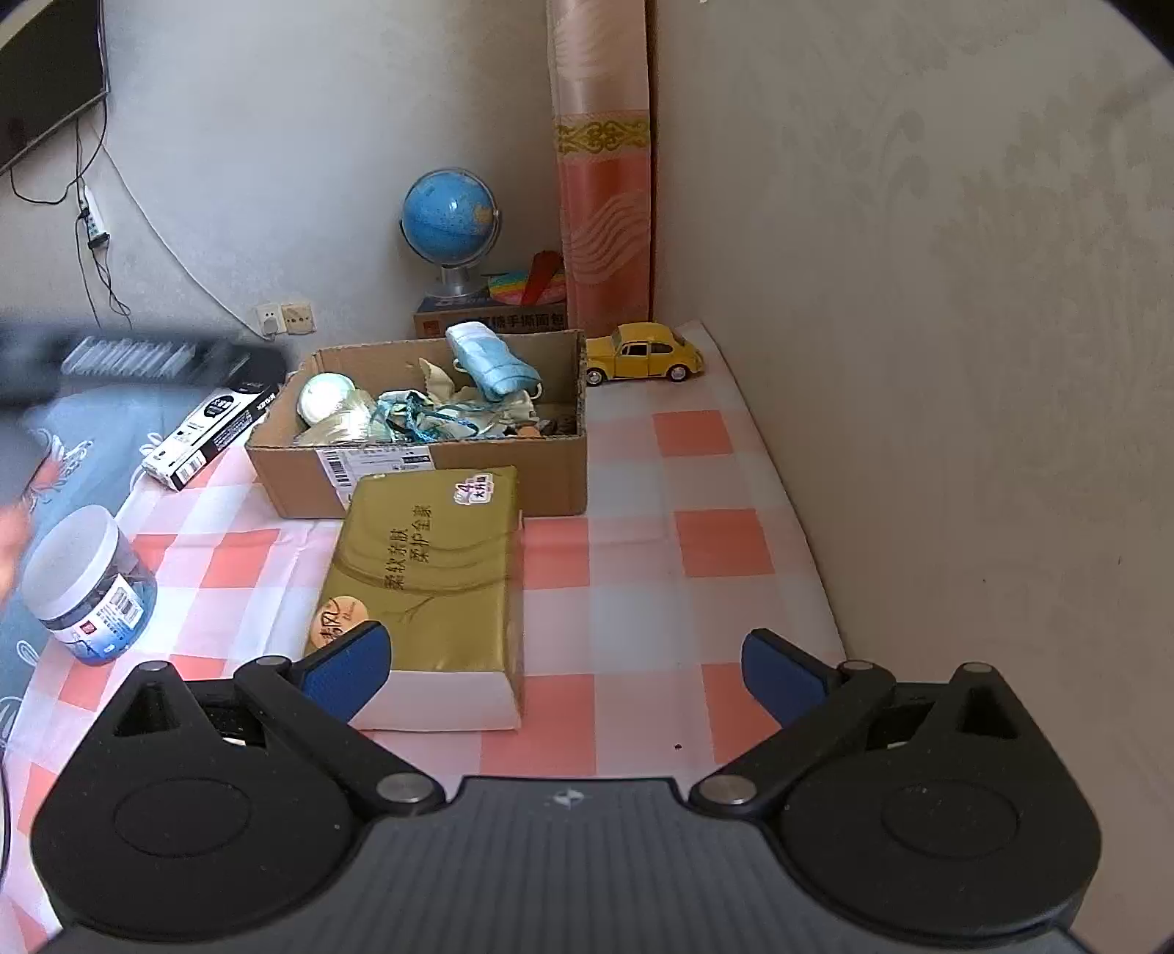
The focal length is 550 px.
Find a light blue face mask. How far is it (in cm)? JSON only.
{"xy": [489, 364], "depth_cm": 33.6}
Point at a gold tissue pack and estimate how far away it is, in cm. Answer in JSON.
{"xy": [434, 580], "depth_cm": 24.3}
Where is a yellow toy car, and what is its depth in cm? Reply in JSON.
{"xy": [646, 353], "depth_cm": 45.6}
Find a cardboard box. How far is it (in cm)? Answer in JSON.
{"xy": [558, 470], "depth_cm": 32.4}
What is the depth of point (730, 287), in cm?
45.9
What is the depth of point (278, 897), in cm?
3.6
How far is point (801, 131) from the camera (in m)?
0.261
